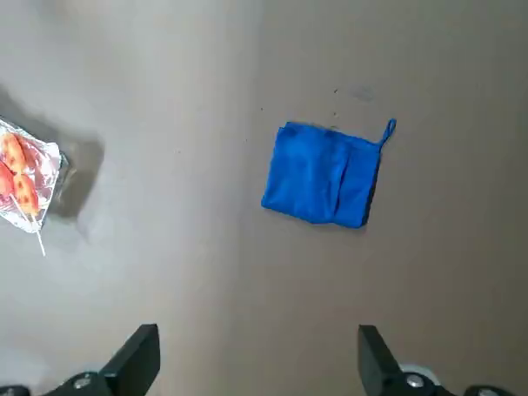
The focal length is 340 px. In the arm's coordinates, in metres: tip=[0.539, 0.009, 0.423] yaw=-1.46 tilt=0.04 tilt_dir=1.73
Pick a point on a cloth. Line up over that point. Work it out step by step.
Cloth: pixel (324, 169)
Going straight down, the gripper lands at: (285, 214)
Offset right in the picture ≈ 0.063 m
Offset up in the picture ≈ 0.074 m
Picture right, in the arm's axes = (cos(yaw), sin(yaw)) = (cos(-1.46), sin(-1.46)) = (0.111, -0.994)
Picture up, in the arm's axes = (-sin(yaw), cos(yaw)) = (0.994, 0.111)
Move = offset right · picture right + offset up · picture up = 0.063 · (0.111, -0.994) + 0.074 · (0.994, 0.111) = (0.081, -0.054) m
Goal = tip + move = (0.539, 0.009) + (0.081, -0.054) = (0.620, -0.045) m
Length of the move = √(0.081² + (-0.054)²) = 0.097 m
Lined up before moving (within 0.02 m)? 0.097 ≥ 0.02, so no
